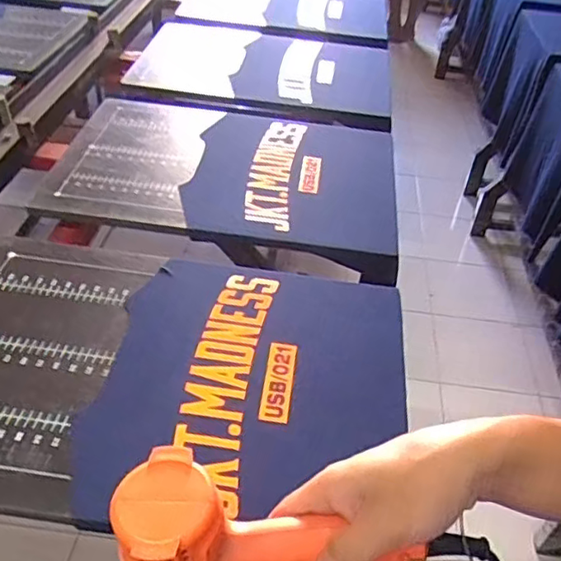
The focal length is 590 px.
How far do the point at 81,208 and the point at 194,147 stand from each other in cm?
28.7

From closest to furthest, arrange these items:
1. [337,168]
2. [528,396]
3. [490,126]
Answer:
1. [337,168]
2. [528,396]
3. [490,126]

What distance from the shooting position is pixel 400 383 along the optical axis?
0.72m

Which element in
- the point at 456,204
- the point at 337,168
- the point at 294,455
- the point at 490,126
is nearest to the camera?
the point at 294,455

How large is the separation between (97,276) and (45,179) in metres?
0.31

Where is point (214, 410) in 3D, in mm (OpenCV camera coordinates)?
(-77, 151, 685)

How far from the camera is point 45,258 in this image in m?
0.86

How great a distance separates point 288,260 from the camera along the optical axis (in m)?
0.94

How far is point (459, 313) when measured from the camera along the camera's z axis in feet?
7.19

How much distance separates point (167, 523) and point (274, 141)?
3.267 feet

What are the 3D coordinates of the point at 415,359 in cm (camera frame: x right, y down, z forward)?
(48.0, 28.0, 209.4)

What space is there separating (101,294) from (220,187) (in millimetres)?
328

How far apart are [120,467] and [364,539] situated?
37.3 centimetres

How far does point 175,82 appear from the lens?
70.35 inches

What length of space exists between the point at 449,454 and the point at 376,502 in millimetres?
50

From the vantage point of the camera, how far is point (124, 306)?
79.5 centimetres

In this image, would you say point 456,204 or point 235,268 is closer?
point 235,268

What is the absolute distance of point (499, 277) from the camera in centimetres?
235.2

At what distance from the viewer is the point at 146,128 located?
3.904ft

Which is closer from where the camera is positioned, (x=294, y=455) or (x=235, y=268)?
(x=294, y=455)

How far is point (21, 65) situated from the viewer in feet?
4.58

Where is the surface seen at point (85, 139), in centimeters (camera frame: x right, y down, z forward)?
(-38.1, -27.6, 115.0)
